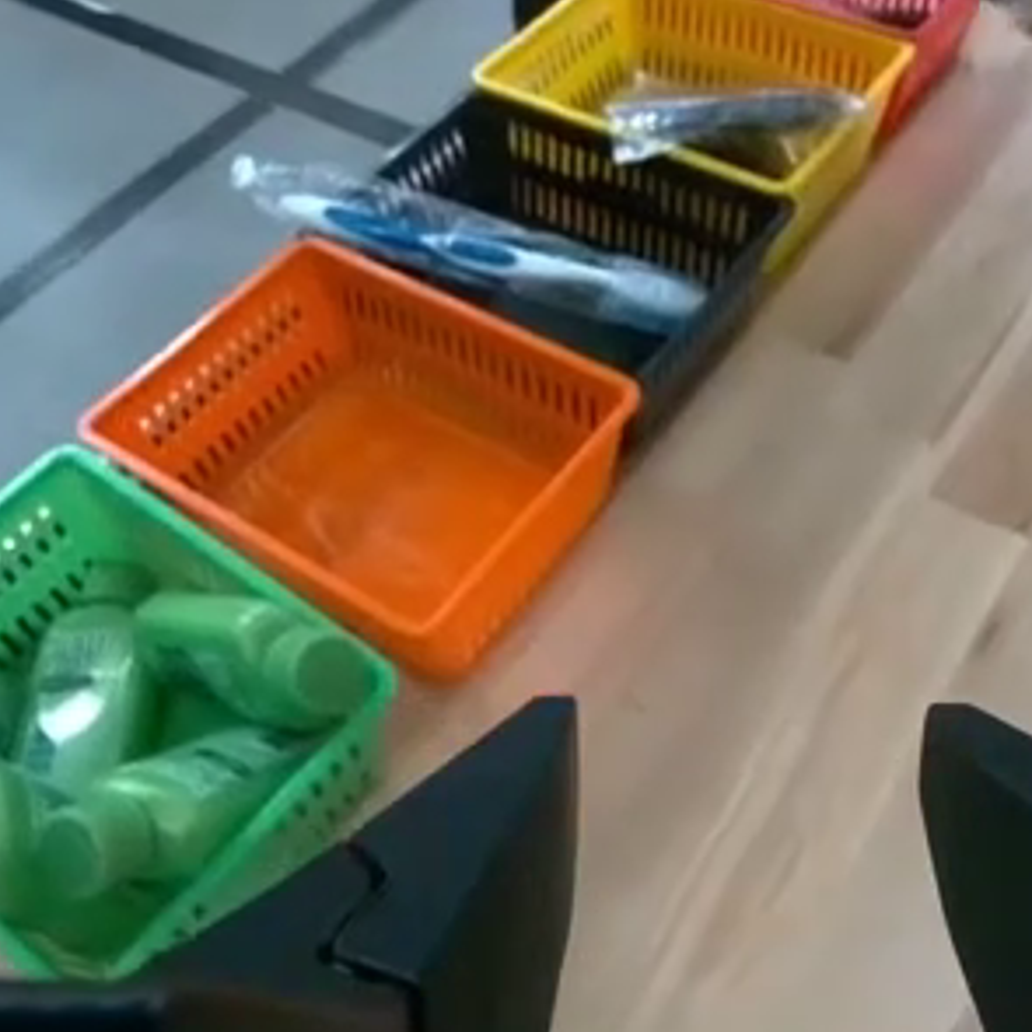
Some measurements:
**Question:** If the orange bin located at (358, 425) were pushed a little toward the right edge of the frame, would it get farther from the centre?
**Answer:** no

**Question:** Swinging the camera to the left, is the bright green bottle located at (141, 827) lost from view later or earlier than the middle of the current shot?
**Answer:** later

